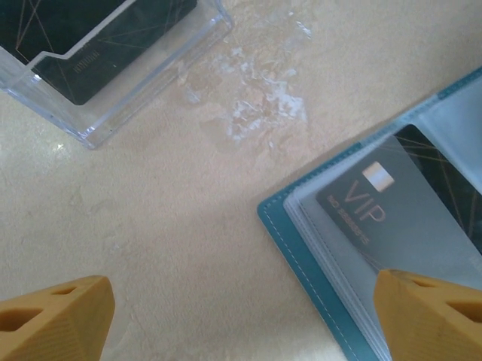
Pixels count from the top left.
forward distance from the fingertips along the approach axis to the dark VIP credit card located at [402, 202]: 3.9 centimetres
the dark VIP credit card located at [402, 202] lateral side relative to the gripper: right
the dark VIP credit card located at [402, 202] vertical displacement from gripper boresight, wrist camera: 0.8 centimetres up
